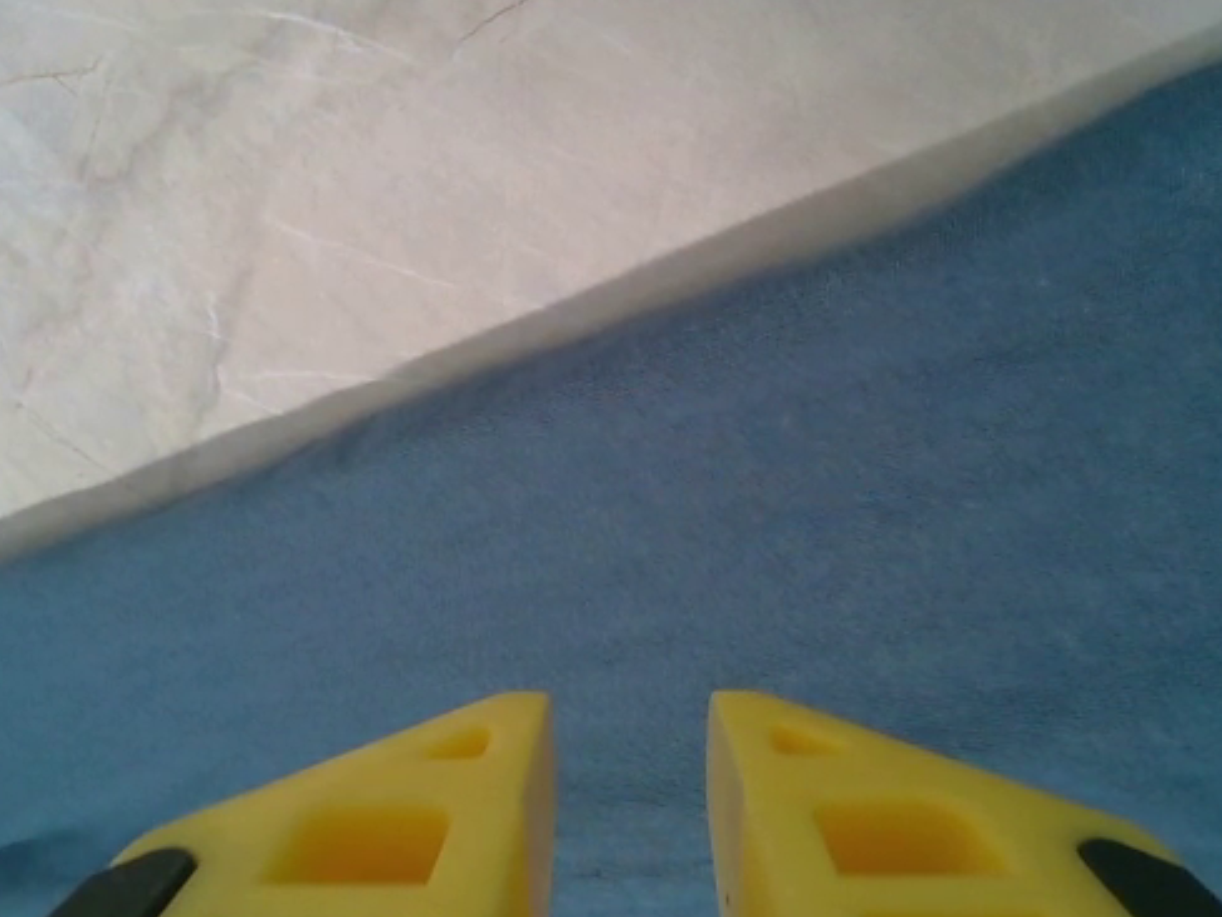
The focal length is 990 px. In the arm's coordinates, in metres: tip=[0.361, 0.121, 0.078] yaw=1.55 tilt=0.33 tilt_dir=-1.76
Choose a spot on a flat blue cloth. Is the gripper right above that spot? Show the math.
Flat blue cloth: pixel (950, 494)
Where the gripper would land: (762, 438)
Error right in the picture ≈ 0.028 m
Error up in the picture ≈ -0.005 m
Picture right, in the arm's axes = (cos(yaw), sin(yaw)) = (cos(1.55), sin(1.55)) = (0.021, 1.000)
Picture up, in the arm's axes = (-sin(yaw), cos(yaw)) = (-1.000, 0.021)
Move = error right * picture right + error up * picture up = 0.028 * (0.021, 1.000) + (-0.005) * (-1.000, 0.021) = (0.006, 0.028) m
Target = tip + move = (0.361, 0.121) + (0.006, 0.028) = (0.367, 0.149) m
Length of the move = sqrt(0.006^2 + 0.028^2) = 0.029 m
Lined up (within 0.02 m)? 0.029 >= 0.02, so no
